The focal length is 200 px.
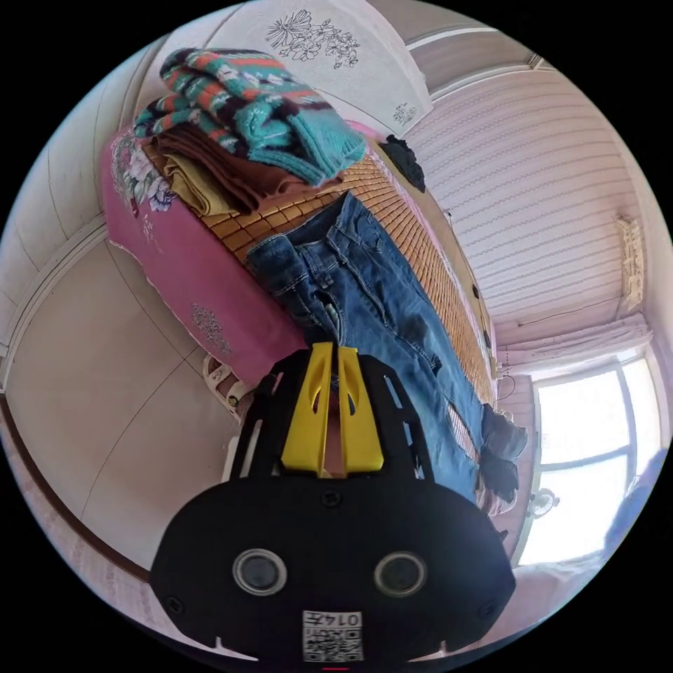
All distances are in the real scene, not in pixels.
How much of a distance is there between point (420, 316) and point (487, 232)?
1969 mm

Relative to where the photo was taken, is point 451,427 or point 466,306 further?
point 466,306

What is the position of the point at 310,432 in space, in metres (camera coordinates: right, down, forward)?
(-0.011, 0.034, 0.070)

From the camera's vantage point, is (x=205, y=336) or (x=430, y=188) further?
(x=430, y=188)

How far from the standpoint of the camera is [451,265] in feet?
3.550

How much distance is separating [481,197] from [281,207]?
213.1 centimetres

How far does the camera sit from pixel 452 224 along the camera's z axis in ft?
5.332

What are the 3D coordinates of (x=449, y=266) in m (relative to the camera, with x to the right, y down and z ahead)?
(0.671, -0.467, 1.026)

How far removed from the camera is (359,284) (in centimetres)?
34.3

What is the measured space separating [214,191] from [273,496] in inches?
12.46

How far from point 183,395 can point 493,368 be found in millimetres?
2116

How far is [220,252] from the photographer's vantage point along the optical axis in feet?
0.722

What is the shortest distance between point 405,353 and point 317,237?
27.1 cm

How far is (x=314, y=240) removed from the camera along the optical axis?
307mm

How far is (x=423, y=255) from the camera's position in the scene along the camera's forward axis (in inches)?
28.11

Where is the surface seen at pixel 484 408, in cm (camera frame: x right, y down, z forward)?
(88.1, 38.9, 94.9)

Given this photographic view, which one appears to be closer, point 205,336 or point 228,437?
point 205,336

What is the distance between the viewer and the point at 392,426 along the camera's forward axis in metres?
0.072

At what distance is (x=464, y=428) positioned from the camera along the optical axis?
68.4 cm

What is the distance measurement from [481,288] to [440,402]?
2.201 metres

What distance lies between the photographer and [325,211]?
1.153 ft

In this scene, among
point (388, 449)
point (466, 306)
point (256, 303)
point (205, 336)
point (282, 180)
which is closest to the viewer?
point (388, 449)

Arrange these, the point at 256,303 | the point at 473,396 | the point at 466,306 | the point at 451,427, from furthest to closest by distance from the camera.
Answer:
1. the point at 466,306
2. the point at 473,396
3. the point at 451,427
4. the point at 256,303
